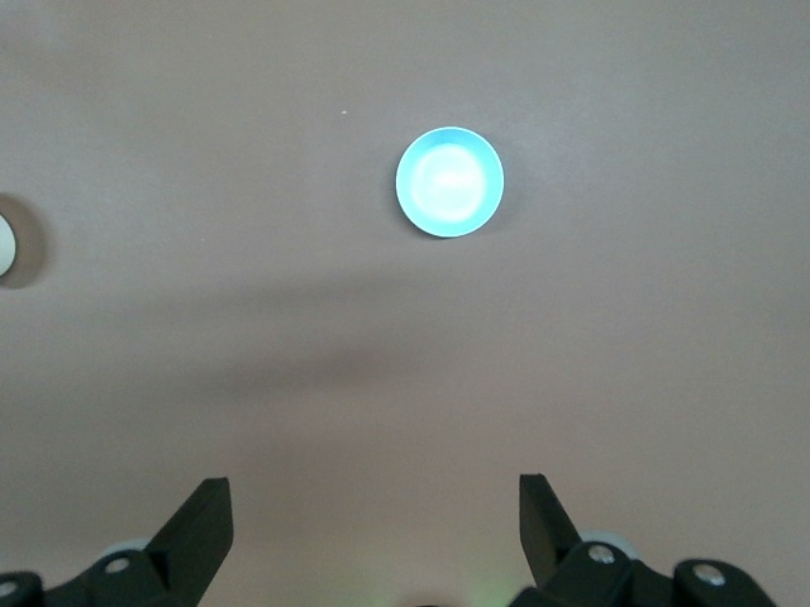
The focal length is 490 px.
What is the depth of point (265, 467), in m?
0.671
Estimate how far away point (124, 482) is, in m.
0.683
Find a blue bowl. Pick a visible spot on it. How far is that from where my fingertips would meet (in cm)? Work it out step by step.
Where the fingertips would meet: at (375, 483), depth ~ 16.4 cm
Blue bowl: at (449, 182), depth ~ 58.3 cm
Ahead = object depth - fingertip depth = 58.3 - 16.4 = 41.9 cm
Right of the fingertips ~ 6.0 cm
Down from the fingertips ~ -20.6 cm
Distance = sqrt(ahead**2 + right**2 + down**2) = sqrt(41.9**2 + 6.0**2 + (-20.6)**2) = 47.1 cm
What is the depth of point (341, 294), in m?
0.620
